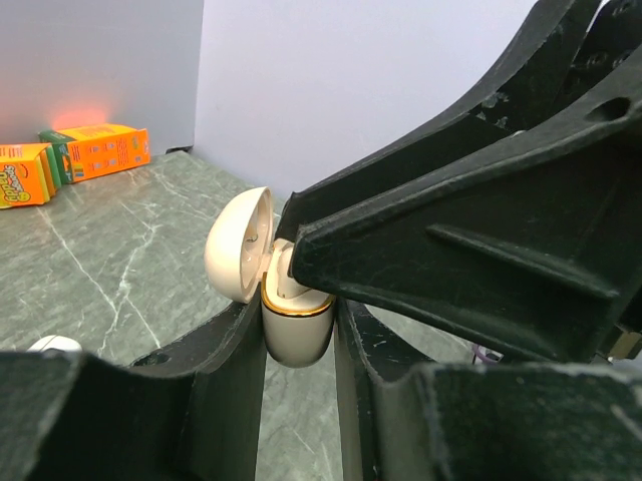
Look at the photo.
Input: Which is nearest the camera out of the spot at pixel [466, 424] and the spot at pixel [390, 232]?
Output: spot at pixel [466, 424]
Input: What distance is the spot at pixel [63, 345] from the camera at, in mm? Number only.
Output: 388
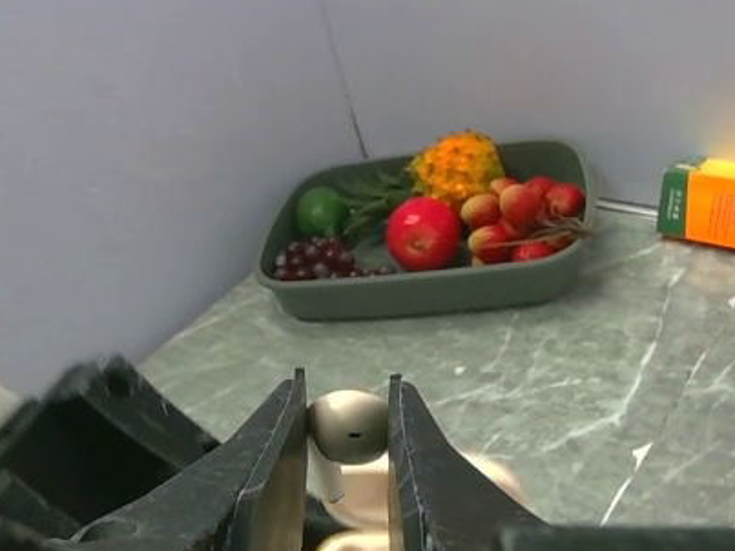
Input: Which is nearest the camera out of the spot at pixel [132, 416] and the spot at pixel [93, 247]?
Output: spot at pixel [132, 416]
Input: What distance is the spot at pixel [703, 225] from the camera at, in mm? Number only.
Output: 695
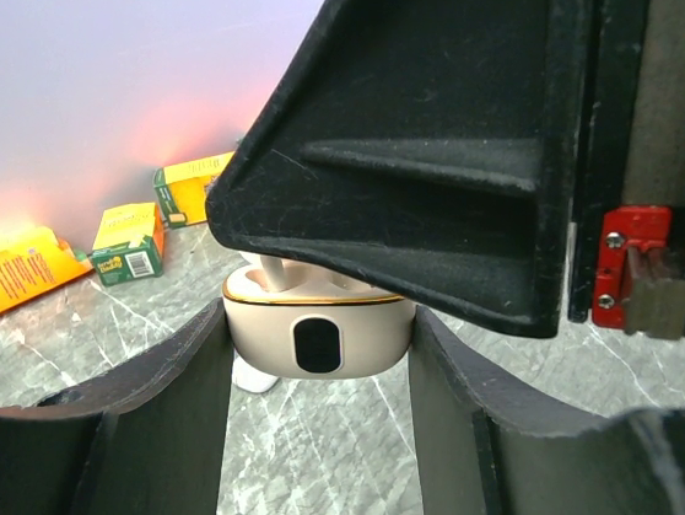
Input: Which is nearest the camera out of the spot at pixel [89, 98] and the spot at pixel [600, 305]?
Output: spot at pixel [600, 305]
Input: What distance is the spot at pixel [185, 448] from the camera at, in mm? Number only.
Output: 93
